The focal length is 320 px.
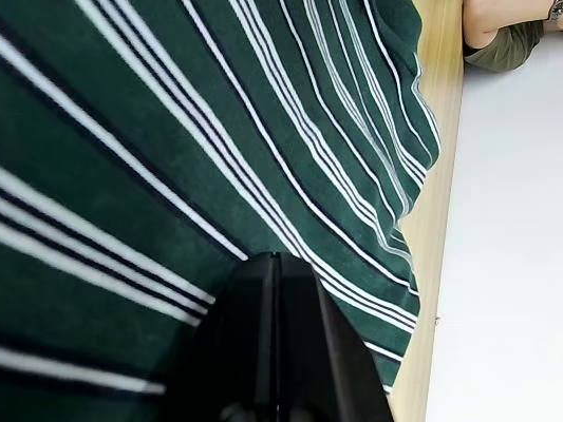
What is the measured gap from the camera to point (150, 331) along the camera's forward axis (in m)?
0.07

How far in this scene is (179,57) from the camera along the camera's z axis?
8.2 cm

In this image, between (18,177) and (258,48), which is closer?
(18,177)

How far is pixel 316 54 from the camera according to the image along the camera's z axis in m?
0.14

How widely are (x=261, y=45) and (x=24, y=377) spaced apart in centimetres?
10.6

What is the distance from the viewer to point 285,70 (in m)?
0.12

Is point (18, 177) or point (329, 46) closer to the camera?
point (18, 177)

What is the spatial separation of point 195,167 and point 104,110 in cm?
2.5

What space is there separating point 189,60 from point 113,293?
60mm

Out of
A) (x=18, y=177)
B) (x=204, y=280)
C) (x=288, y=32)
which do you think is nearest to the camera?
(x=18, y=177)

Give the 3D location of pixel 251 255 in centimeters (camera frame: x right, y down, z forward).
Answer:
(-1.0, 1.5, 10.3)

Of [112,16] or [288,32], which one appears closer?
[112,16]

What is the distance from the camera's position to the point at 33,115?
0.188 ft

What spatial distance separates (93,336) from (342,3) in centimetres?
16.6

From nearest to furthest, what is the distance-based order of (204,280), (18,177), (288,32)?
1. (18,177)
2. (204,280)
3. (288,32)

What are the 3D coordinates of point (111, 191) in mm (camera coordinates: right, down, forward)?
(-36, -4, 69)

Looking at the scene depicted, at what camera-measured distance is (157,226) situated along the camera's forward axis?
0.08 metres

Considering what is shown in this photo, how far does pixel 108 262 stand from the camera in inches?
2.67

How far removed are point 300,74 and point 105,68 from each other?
0.08 meters

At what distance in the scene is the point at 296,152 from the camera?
125 mm

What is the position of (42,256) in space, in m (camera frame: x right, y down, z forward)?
(-0.044, 0.009, 0.058)

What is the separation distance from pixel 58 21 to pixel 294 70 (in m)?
0.08

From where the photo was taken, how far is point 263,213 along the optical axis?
0.358 ft
